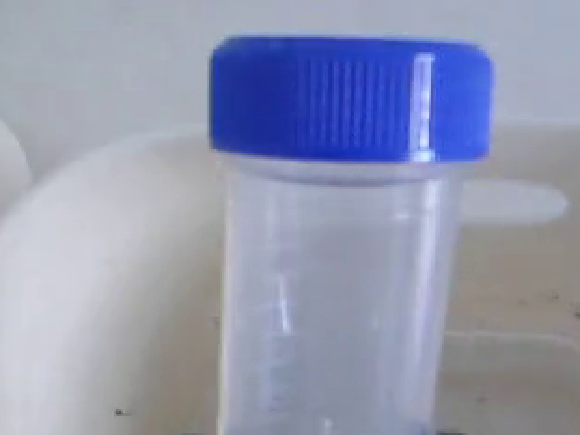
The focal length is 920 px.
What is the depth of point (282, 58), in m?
0.096
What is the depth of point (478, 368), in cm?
29.5
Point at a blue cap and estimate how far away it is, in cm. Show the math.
Position in the image: (290, 98)
Opposite edges: (350, 40), (350, 161)
Size in the image = 161 - 40 = 121 px
Real size ≈ 1.2 cm
Depth = focal length * real size / size in the image = 920 * 1.2 / 121 = 9.1 cm
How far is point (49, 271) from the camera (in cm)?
20.6
